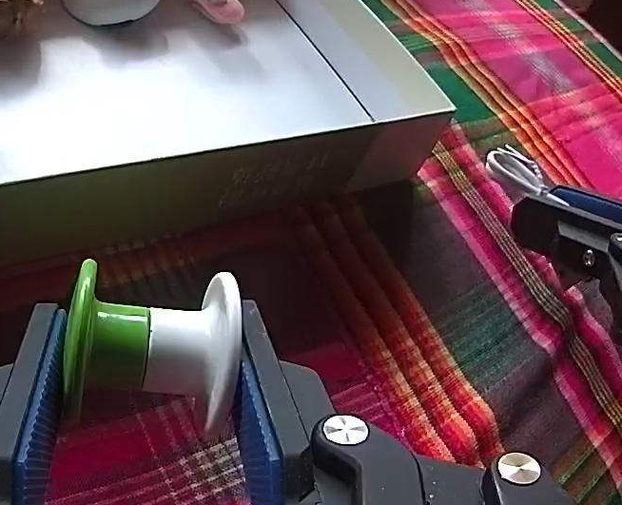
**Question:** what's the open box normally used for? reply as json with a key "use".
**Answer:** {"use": "holding or storing things"}

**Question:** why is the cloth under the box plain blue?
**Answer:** it isn't plain blue, it's a plaid cloth with pink, red, green and orange.

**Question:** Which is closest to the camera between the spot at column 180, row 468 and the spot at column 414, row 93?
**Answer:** The spot at column 180, row 468

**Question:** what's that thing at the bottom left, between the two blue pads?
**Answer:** a green and white spool-shaped object

